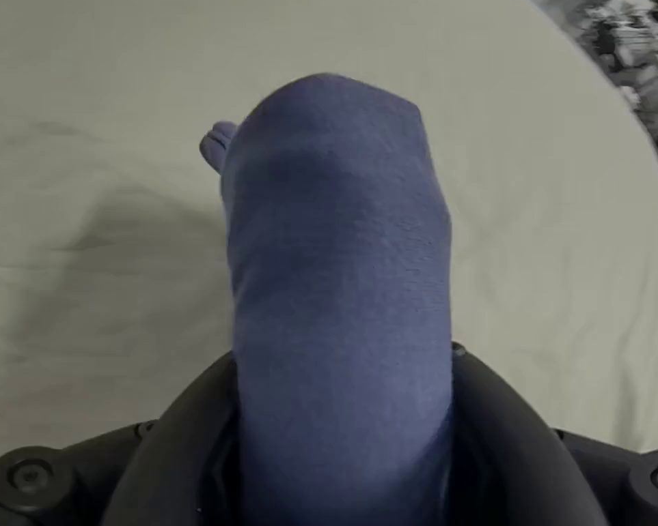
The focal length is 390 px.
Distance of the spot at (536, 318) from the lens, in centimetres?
40.2 cm or so.
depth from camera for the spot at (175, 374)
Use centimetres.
The camera is 21.2 cm from the spot at (175, 374).
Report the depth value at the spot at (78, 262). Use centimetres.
19.4 cm, roughly.
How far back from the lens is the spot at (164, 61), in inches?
Its depth is about 9.5 in.
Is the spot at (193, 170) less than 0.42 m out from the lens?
yes
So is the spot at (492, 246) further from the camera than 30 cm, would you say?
yes
